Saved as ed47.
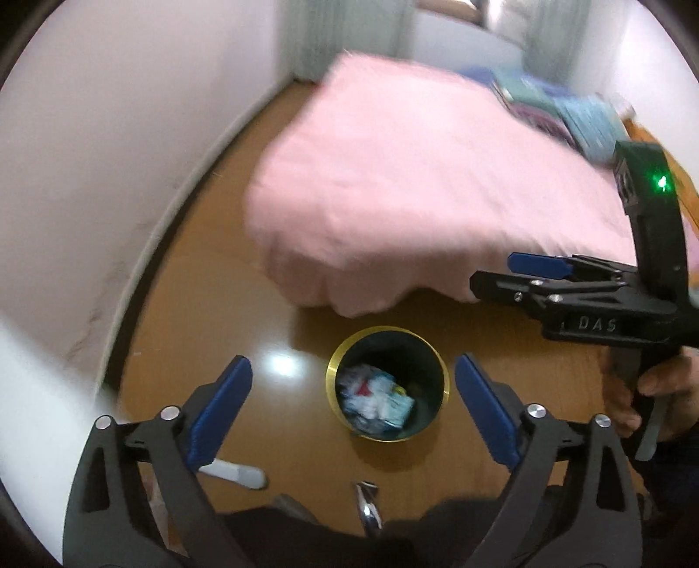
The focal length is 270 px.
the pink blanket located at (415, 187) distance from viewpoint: 21.7 in
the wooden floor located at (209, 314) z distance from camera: 30.5 in
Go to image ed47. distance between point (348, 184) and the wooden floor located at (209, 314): 23.4 in
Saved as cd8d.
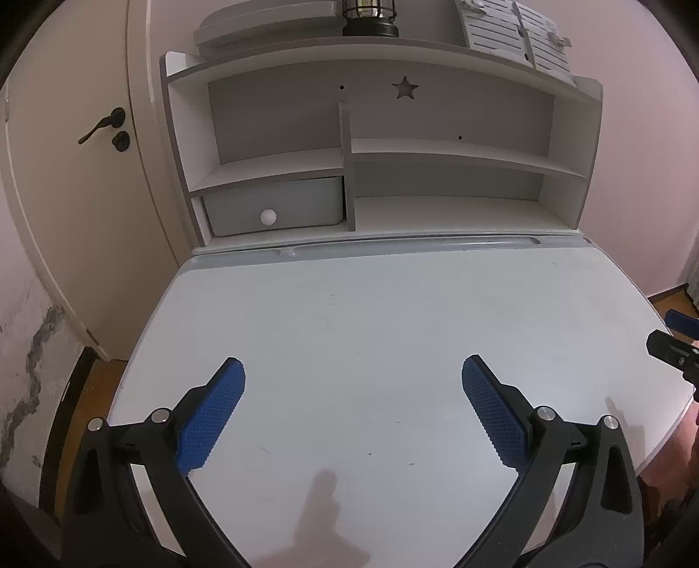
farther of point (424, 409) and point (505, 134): point (505, 134)
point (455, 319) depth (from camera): 10.5 in
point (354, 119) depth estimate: 16.6 in
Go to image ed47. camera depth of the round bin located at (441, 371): 20.6 in
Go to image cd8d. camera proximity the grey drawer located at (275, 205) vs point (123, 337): the grey drawer located at (275, 205)
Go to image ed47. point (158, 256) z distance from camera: 32.6 in
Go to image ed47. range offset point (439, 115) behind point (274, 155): 11.4 in
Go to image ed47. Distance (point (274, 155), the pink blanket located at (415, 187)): 13.0 in
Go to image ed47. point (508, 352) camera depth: 30.9 in
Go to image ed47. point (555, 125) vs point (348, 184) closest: point (348, 184)
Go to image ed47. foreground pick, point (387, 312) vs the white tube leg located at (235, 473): the white tube leg located at (235, 473)
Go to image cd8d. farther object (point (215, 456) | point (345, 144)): point (345, 144)
